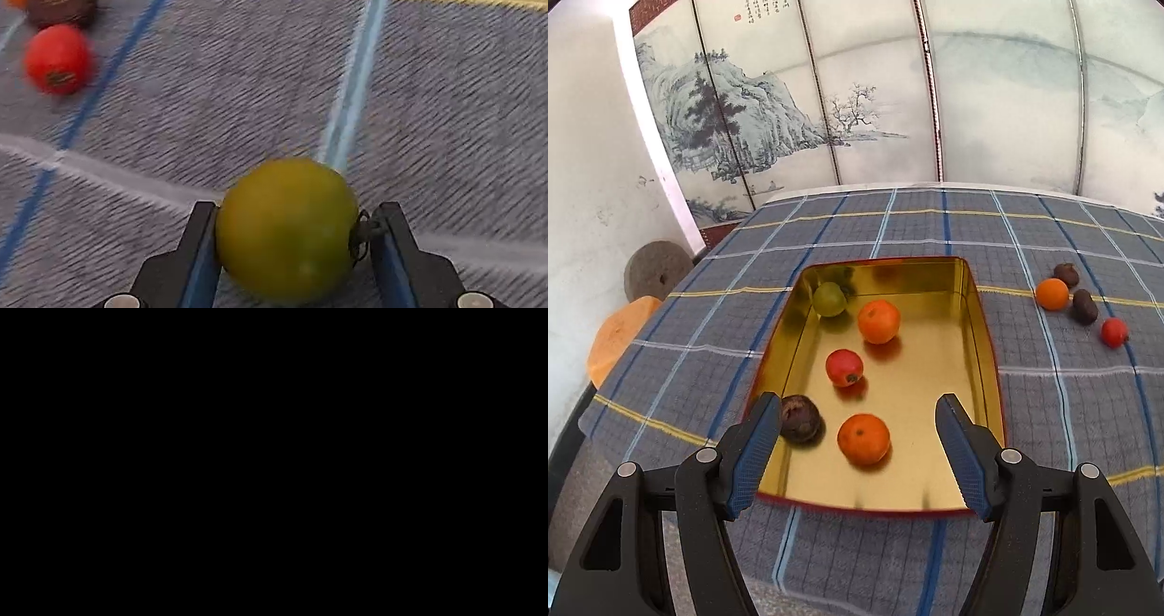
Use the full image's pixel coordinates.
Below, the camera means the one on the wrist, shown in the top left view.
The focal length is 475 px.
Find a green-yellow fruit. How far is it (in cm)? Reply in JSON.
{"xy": [283, 230], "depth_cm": 10.0}
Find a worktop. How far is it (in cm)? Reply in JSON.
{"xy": [527, 72], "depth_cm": 15.5}
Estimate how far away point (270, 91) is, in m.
0.173
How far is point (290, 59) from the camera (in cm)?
18.2
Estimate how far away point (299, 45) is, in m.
0.186
